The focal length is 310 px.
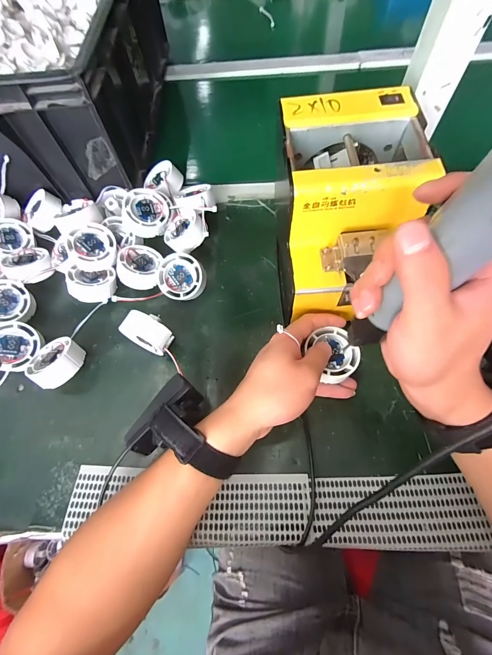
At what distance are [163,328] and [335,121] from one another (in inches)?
10.13

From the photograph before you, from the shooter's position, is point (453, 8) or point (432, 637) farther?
point (432, 637)

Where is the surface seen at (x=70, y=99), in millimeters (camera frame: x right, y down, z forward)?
(-187, -243, 326)

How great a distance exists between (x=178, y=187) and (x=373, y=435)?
394 mm

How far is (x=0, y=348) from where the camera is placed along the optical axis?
0.335 m

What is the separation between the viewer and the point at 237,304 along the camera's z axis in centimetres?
37.0

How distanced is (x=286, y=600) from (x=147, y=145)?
683 millimetres

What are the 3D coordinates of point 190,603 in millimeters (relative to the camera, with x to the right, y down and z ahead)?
(-152, 758, 842)

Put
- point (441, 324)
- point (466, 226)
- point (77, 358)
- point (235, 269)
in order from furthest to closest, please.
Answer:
point (235, 269)
point (77, 358)
point (441, 324)
point (466, 226)

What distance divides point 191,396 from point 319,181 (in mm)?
212

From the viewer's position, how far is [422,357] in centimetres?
16.8

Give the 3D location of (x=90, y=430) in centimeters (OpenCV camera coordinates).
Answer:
(-16.4, 10.9, 32.4)

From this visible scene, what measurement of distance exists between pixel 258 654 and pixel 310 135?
1.880ft

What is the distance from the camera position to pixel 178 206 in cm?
41.0

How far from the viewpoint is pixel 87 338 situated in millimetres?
370

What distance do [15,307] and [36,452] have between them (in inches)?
6.82

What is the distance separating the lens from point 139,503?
0.235 meters

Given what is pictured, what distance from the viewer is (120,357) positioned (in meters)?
0.355

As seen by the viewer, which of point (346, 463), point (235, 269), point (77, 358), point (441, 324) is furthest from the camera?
point (235, 269)

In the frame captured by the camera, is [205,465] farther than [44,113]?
No

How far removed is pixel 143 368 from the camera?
1.148 ft

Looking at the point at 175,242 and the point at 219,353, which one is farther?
the point at 175,242

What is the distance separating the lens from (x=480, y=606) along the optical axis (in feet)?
1.230
